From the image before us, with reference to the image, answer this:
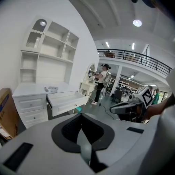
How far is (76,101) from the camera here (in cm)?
65.1

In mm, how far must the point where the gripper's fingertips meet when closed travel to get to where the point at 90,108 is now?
1842

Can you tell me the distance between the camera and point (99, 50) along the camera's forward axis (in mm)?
4297

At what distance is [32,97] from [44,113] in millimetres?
328

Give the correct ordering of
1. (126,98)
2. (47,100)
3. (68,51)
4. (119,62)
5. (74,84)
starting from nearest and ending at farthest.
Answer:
(47,100), (68,51), (74,84), (126,98), (119,62)

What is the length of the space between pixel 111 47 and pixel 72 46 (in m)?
4.55

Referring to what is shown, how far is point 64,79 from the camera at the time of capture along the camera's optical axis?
4.215 feet

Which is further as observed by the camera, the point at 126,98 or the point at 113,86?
the point at 113,86

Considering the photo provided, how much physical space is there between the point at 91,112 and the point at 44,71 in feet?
5.64

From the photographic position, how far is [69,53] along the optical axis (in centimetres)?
111.7

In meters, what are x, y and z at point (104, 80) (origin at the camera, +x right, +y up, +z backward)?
(0.627, 0.240, -1.851)

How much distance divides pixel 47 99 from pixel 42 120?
40.3 centimetres

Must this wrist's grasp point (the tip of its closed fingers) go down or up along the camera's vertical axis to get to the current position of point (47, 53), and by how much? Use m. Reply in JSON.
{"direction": "up", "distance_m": 0.753}

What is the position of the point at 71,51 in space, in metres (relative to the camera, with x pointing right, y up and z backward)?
(-0.363, 0.885, -1.070)

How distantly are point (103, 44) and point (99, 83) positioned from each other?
4.25 metres

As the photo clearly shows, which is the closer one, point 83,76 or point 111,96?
point 83,76

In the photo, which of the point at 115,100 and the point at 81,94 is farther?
the point at 115,100

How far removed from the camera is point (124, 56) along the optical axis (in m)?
3.45

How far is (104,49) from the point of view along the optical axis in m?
4.10

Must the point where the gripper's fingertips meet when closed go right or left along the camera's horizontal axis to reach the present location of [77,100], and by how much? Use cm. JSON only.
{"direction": "left", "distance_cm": 12.0}

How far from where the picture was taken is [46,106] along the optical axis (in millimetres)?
545

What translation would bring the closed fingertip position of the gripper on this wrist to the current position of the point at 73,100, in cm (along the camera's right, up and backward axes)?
(-16.5, -10.4, -49.8)

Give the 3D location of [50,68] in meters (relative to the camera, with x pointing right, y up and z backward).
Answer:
(-0.789, 0.427, -0.908)

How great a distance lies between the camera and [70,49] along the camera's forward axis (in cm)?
102.2

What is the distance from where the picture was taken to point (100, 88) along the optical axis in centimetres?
199.4

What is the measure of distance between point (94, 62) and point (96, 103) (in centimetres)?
180.7

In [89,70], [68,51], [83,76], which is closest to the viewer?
[68,51]
